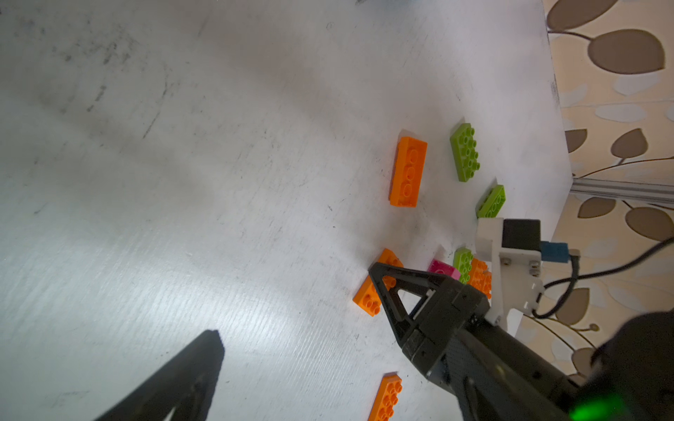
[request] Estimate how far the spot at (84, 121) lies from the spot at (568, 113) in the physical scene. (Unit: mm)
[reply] I'd say 788 mm.
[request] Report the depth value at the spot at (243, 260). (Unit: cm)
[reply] I'd say 16.9 cm.
